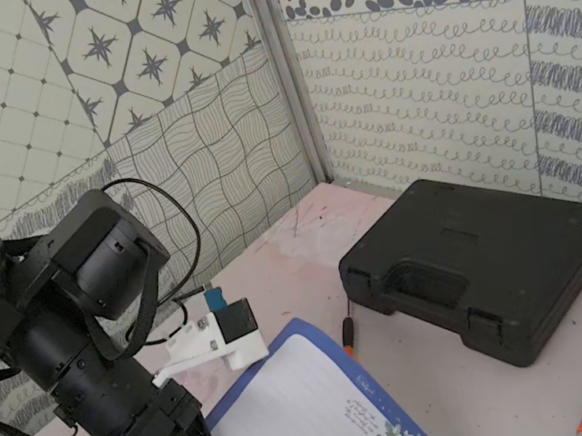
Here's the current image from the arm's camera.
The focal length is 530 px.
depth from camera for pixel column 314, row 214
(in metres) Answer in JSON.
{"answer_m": 0.884}
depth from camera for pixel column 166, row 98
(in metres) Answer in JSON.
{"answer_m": 0.775}
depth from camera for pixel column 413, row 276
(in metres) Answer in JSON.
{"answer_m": 0.623}
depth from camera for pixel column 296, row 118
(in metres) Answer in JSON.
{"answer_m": 0.937}
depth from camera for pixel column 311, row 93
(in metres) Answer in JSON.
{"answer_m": 0.906}
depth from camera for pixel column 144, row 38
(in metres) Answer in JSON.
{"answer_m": 0.736}
